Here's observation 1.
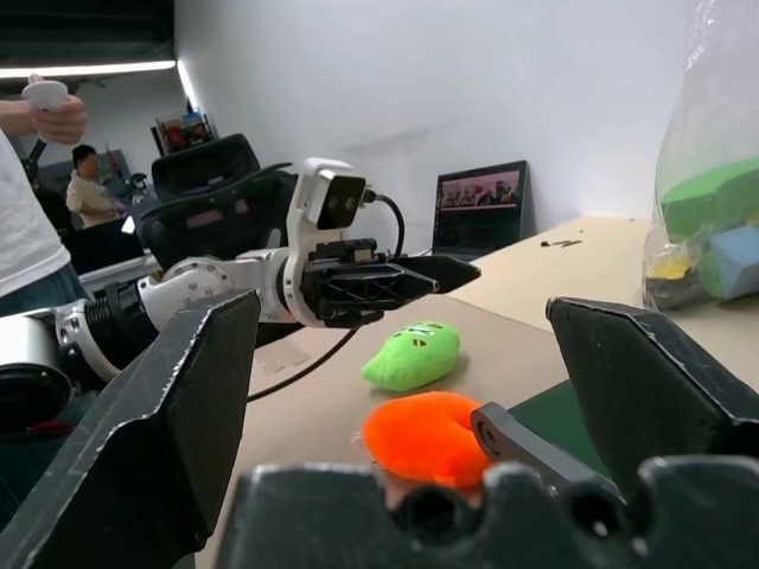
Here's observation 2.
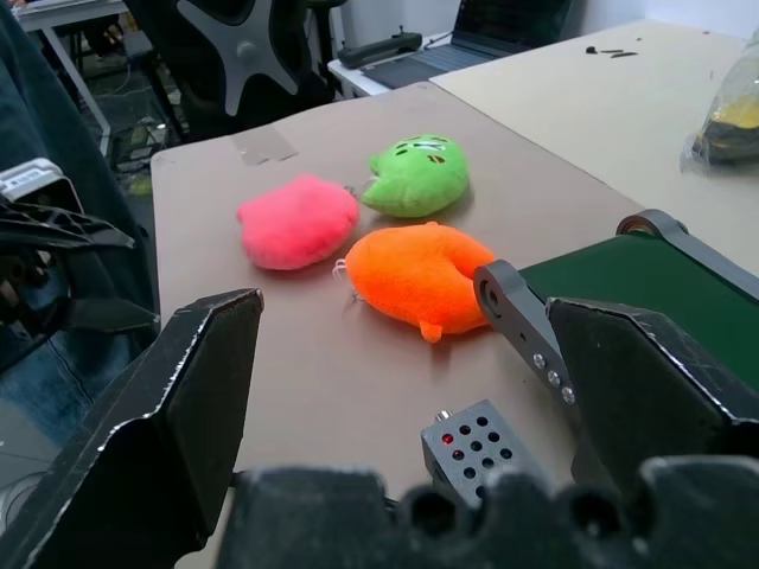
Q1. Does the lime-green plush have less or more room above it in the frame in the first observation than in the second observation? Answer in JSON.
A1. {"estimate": "more"}

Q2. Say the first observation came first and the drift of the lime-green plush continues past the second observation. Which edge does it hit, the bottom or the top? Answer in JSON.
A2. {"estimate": "the top"}

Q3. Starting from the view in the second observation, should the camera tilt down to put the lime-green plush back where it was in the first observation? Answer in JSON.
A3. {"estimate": "no"}

